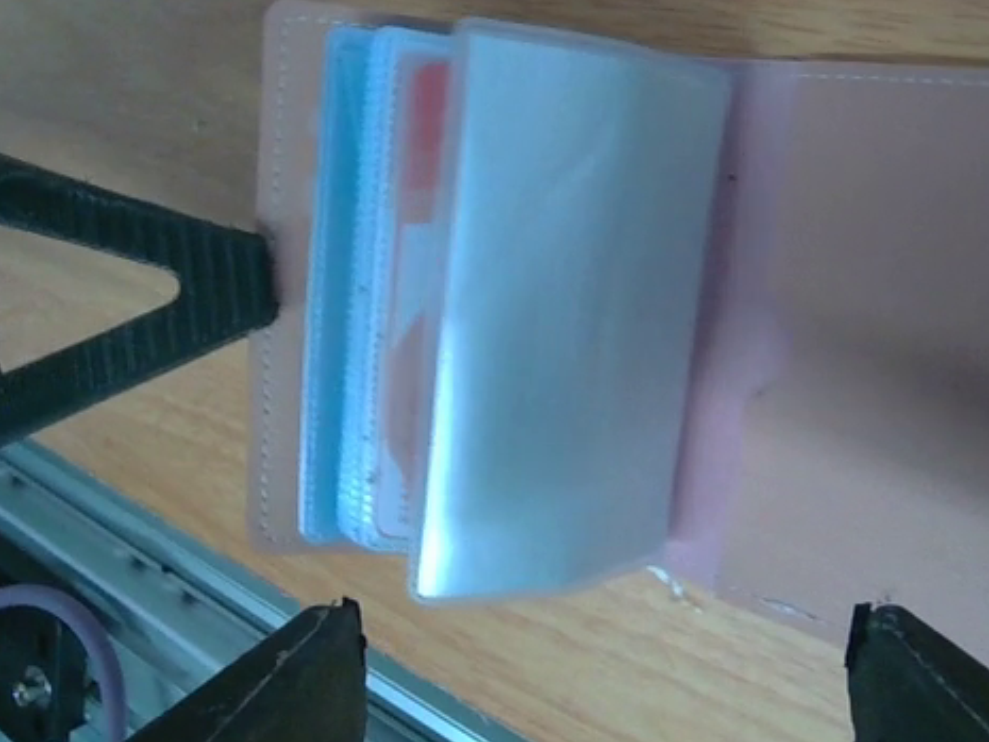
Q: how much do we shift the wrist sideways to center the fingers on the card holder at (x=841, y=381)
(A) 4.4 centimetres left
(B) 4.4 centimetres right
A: B
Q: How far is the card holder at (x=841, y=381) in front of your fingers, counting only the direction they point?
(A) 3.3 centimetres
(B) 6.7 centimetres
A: B
